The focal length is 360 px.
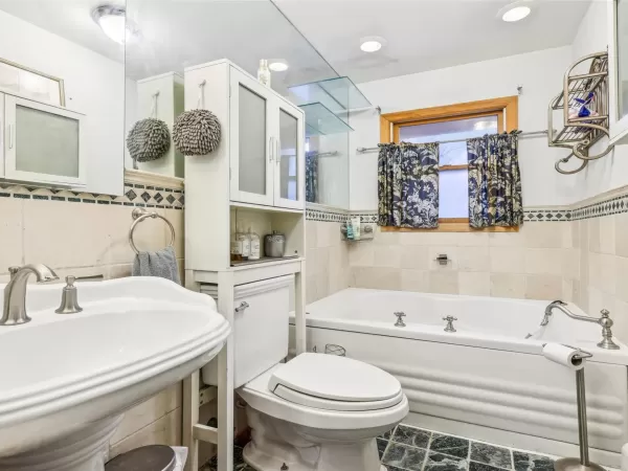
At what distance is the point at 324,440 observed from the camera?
1380mm

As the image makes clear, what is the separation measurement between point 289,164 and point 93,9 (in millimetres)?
933

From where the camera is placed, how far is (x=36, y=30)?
970mm

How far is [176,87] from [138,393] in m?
1.27

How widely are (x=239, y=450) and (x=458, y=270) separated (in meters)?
2.03

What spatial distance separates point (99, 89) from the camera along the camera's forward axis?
3.81ft

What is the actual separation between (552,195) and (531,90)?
790mm

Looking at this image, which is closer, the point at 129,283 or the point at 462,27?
the point at 129,283

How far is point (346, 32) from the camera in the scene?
2406mm

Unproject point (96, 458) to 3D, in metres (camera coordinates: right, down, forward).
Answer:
(-0.49, 0.51, 0.81)

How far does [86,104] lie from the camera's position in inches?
43.9

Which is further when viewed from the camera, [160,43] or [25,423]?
[160,43]

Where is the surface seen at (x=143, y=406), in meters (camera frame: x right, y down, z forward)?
(-0.62, 0.62, 1.30)

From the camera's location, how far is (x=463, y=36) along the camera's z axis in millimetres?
2459

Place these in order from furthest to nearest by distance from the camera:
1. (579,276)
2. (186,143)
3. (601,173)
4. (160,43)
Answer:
(579,276) → (601,173) → (160,43) → (186,143)

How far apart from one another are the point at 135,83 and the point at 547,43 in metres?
2.73

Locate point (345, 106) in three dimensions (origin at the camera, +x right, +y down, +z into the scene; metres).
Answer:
(0.26, -1.08, 3.01)

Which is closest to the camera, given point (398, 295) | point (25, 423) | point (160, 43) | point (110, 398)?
point (25, 423)

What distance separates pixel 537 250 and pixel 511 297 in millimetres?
394

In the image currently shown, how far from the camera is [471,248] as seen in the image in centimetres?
283

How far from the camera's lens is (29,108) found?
95 centimetres

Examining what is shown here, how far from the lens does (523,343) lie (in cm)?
172

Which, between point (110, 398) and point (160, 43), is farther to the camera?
point (160, 43)
